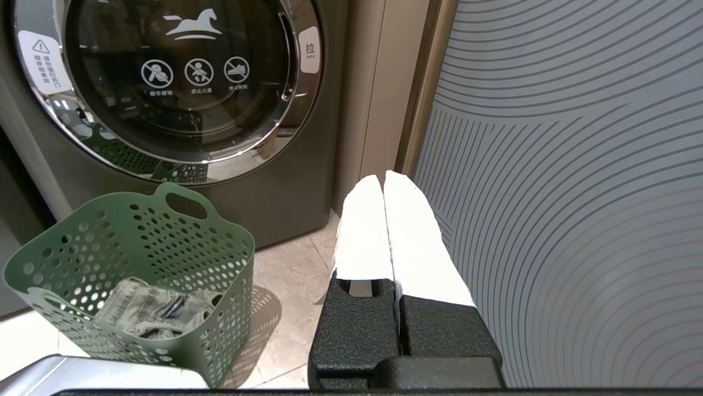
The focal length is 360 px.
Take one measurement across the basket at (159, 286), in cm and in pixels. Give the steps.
Physical size ≈ 45.7 cm
Edge pixels: (68, 216), (241, 348)
Apparent size = √((241 − 68)² + (348 − 216)²) = 218 px
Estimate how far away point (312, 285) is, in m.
1.027
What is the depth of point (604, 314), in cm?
42.4
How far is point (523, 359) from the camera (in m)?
0.547
